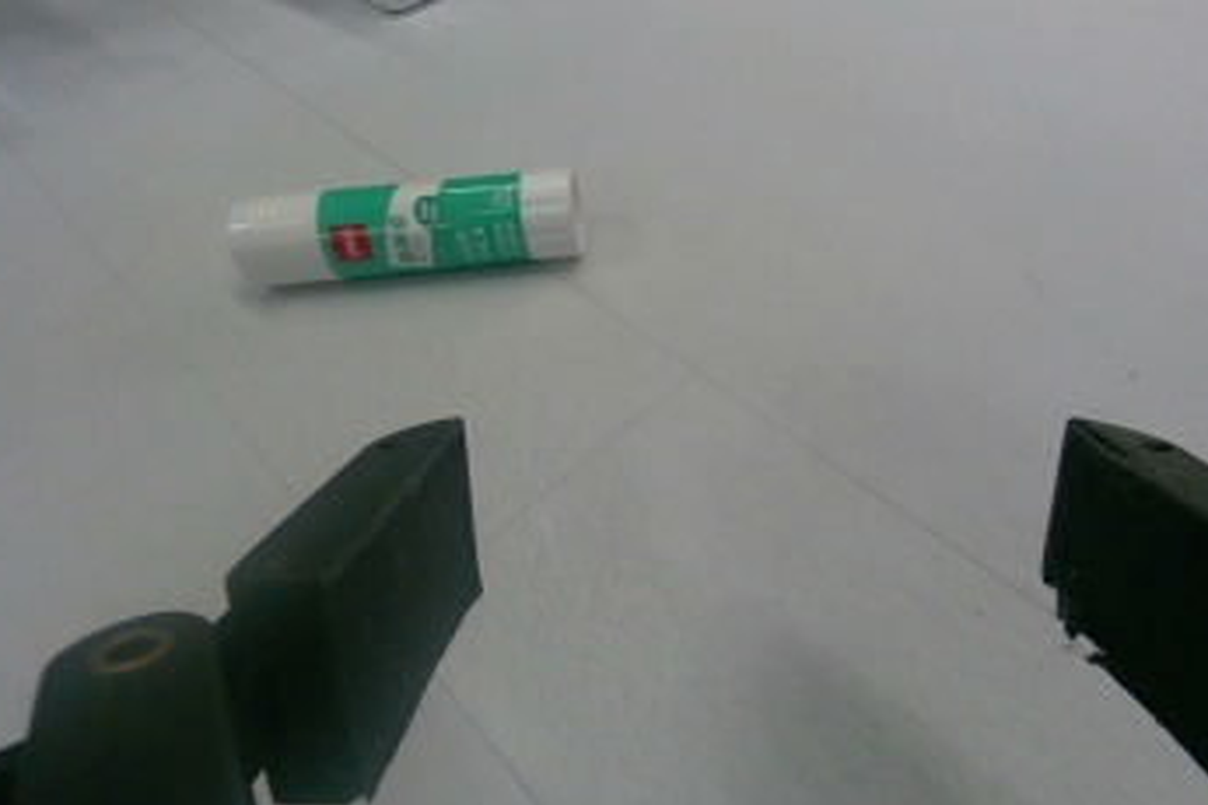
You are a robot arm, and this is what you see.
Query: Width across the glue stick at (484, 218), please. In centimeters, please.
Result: 2.5 centimeters.
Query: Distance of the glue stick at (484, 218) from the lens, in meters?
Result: 0.209 meters.
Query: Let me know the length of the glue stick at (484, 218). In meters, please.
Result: 0.096 meters.
